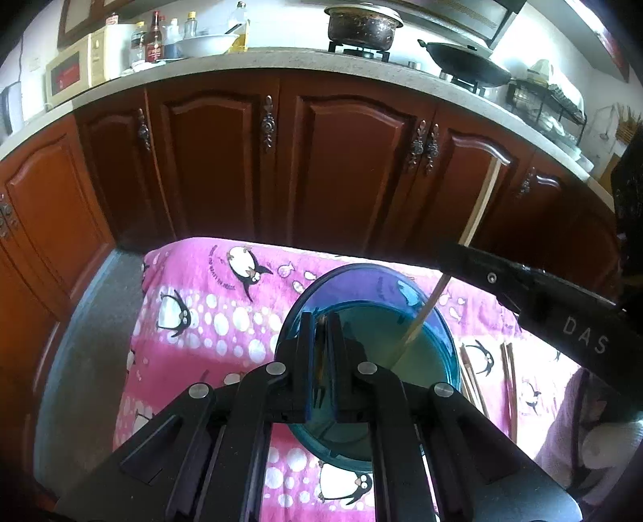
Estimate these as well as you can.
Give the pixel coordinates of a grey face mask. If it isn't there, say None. None
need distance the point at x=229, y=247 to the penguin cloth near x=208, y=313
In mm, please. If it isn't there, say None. about 80 millimetres
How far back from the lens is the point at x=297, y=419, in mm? about 65 millimetres
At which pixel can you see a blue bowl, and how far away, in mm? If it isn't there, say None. x=442, y=341, 147 millimetres
